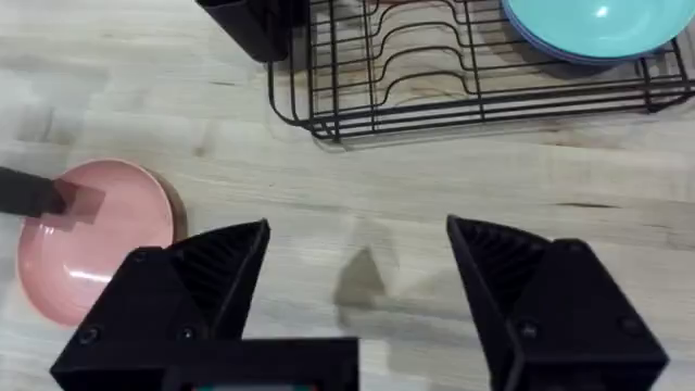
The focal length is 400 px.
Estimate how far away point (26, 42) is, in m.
0.513
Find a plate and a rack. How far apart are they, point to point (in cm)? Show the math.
Plate: pixel (76, 243), depth ≈ 43.9 cm
Rack: pixel (399, 65), depth ≈ 43.5 cm
Difference in the image plane ≈ 40.7 cm
Depth difference = 43.9 - 43.5 = 0.4 cm
Total distance = √(difference in the image plane² + depth difference²) = √(40.7² + 0.4²) = 40.7 cm
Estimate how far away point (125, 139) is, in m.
0.462
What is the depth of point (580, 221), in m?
0.378
